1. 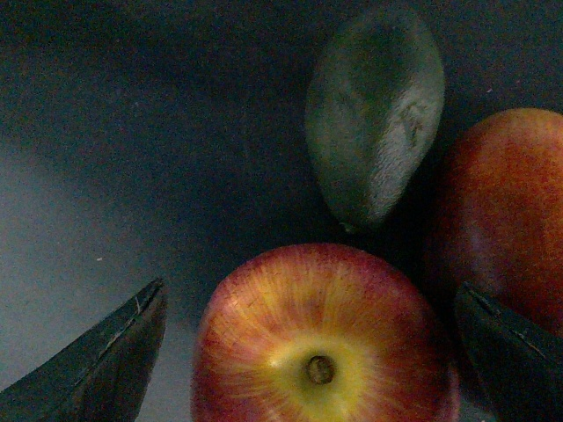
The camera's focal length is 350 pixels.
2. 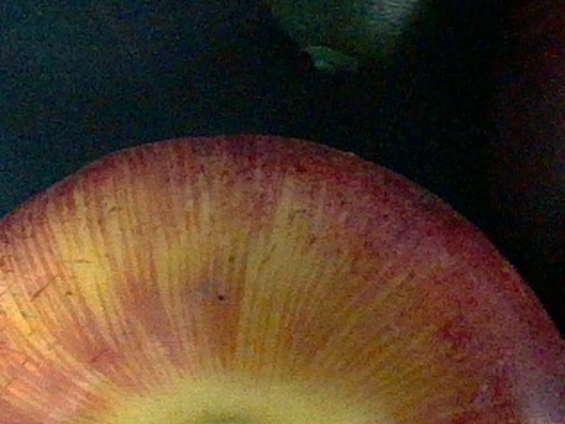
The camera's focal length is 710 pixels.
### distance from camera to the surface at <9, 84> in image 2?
About 4.9 in

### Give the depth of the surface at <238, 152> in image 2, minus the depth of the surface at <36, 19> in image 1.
-4.5 in

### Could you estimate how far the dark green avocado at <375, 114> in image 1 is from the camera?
About 4.8 in

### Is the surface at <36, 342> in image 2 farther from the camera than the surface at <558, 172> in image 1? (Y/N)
N

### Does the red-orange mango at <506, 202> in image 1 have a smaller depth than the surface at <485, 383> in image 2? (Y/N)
N

